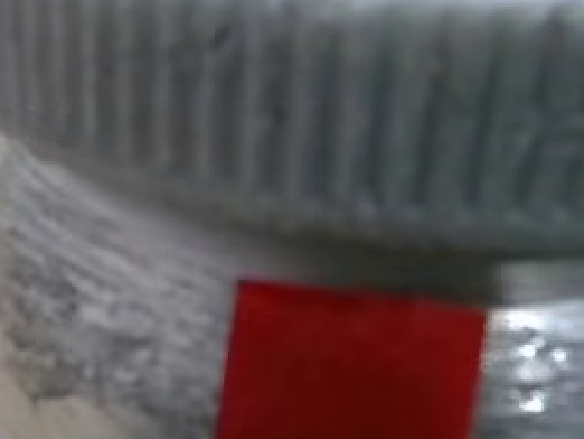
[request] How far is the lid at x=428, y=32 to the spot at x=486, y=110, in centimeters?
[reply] 0.6 centimetres
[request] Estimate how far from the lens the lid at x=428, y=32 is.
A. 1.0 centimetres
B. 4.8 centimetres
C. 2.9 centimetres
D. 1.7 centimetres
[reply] B
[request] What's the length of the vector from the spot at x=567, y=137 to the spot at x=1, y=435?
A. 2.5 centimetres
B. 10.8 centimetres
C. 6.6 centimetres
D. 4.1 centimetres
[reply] D
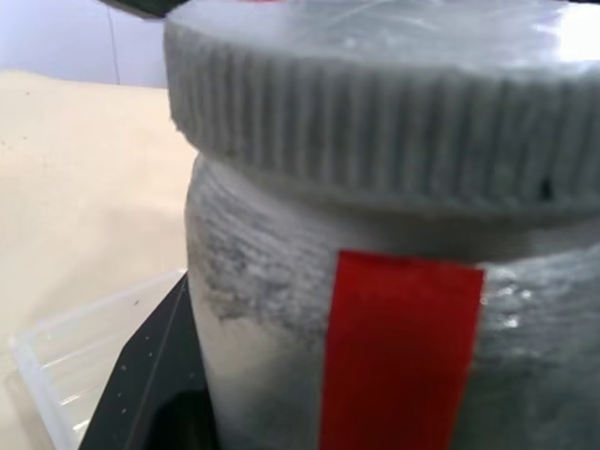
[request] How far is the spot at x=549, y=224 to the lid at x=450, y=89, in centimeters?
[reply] 1.9 centimetres
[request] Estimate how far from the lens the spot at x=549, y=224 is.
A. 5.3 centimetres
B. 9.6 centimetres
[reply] A
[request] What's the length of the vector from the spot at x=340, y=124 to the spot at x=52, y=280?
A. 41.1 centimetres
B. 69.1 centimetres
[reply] A
